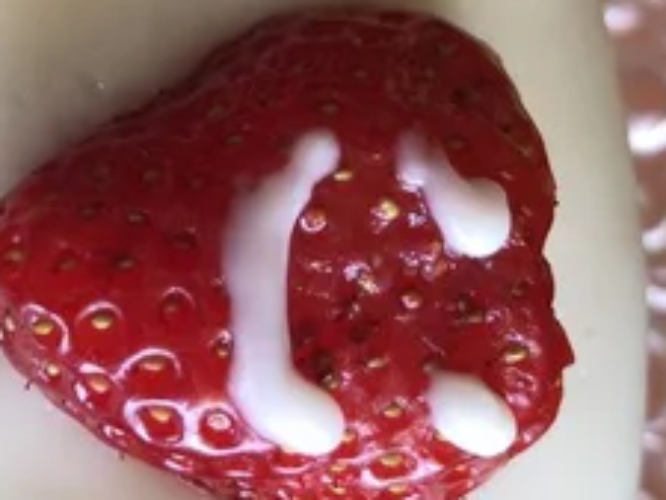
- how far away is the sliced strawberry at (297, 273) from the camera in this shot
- 19.4 centimeters
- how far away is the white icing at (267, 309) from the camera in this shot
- 19.4 centimeters
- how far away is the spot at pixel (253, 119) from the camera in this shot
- 20.0 centimeters
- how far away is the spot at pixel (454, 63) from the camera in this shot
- 20.5 centimeters
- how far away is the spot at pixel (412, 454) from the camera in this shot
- 19.8 centimeters
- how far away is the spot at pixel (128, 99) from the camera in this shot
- 21.2 centimeters
